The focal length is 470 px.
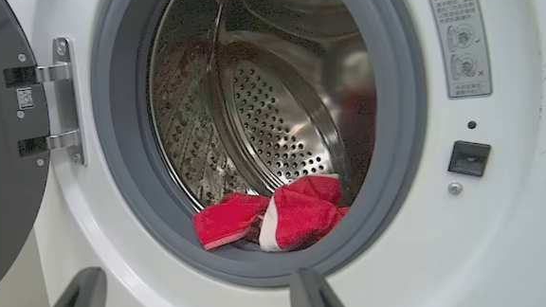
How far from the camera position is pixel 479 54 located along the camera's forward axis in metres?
0.327

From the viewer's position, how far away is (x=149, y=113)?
0.565 m

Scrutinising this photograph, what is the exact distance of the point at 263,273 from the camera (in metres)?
0.442

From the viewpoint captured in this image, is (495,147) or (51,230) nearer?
(495,147)

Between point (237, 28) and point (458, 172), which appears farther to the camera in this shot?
point (237, 28)

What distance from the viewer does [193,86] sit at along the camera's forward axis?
31.70 inches

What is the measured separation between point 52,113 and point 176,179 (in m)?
0.168

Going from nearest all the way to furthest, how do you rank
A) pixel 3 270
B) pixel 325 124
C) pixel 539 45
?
pixel 539 45, pixel 3 270, pixel 325 124

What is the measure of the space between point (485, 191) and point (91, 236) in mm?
420

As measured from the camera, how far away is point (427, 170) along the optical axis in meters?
0.356

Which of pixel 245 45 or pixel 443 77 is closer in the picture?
pixel 443 77

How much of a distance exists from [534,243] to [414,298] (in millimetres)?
97

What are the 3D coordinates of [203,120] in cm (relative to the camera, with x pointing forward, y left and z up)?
(81.8, 12.3, 5.7)

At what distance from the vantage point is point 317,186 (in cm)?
51.0

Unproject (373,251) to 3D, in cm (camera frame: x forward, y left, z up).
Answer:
(38.9, -8.0, -8.0)

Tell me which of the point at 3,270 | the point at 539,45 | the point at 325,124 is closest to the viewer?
the point at 539,45

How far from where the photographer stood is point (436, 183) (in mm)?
356

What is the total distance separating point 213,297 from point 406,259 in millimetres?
210

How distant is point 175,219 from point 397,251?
0.250 m

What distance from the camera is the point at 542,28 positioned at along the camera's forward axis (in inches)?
11.56

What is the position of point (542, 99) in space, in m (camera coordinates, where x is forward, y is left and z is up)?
(0.300, -0.149, 0.028)

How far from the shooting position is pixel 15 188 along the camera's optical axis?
0.466m

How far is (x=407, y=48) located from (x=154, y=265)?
1.129ft
